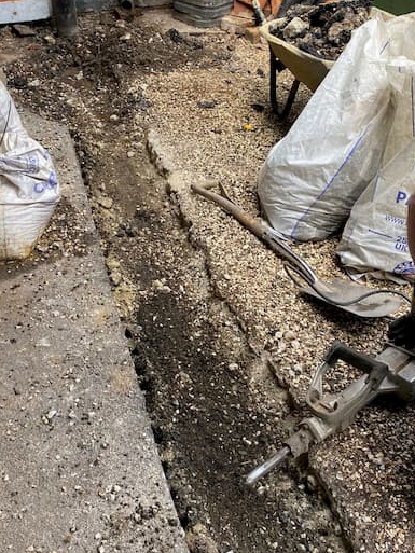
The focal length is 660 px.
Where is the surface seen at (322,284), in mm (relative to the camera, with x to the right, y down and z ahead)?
(501, 35, 2904)

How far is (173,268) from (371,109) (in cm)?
114

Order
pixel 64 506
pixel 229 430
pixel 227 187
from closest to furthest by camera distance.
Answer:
pixel 64 506, pixel 229 430, pixel 227 187

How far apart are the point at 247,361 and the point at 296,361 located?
21cm

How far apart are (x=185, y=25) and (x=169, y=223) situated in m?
2.82

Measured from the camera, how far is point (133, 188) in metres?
3.77

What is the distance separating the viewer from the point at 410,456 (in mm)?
2205

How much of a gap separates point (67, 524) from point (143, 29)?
174 inches

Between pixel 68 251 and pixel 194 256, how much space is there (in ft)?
2.00

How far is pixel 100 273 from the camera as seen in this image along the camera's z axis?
3.00m

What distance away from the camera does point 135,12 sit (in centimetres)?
572

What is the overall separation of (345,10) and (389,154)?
1652 mm

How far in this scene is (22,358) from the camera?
252cm

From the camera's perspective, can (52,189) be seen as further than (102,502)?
Yes

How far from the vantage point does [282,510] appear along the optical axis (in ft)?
7.12

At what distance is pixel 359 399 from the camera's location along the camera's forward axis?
216cm

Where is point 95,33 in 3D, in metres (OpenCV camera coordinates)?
(-0.90, -1.92, 5.36)

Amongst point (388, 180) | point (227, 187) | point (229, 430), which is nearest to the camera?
point (229, 430)

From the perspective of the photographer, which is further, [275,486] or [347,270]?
[347,270]

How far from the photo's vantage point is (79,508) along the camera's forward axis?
79.0 inches

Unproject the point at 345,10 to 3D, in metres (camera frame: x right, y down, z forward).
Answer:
(0.84, -1.62, 4.20)

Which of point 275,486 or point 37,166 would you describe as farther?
point 37,166

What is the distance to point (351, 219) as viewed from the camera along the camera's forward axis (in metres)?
3.07
